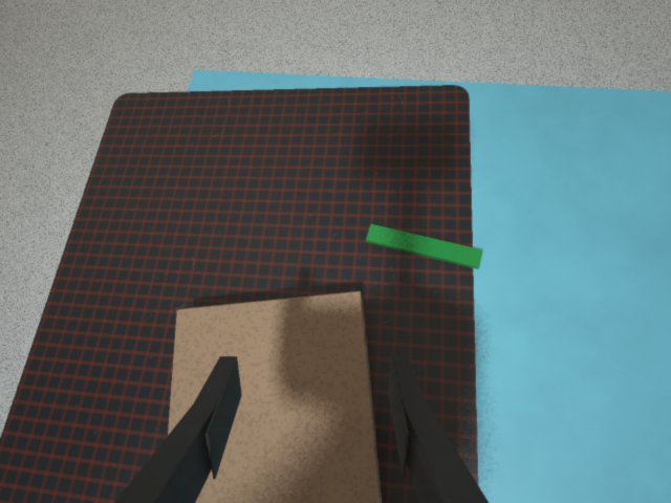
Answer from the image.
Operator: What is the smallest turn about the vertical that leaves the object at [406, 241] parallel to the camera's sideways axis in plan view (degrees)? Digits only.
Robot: 18
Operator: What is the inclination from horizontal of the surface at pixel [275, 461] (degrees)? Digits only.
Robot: 0
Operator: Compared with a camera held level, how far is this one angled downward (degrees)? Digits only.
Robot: 69
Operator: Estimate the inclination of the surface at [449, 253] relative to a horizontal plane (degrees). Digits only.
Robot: 1
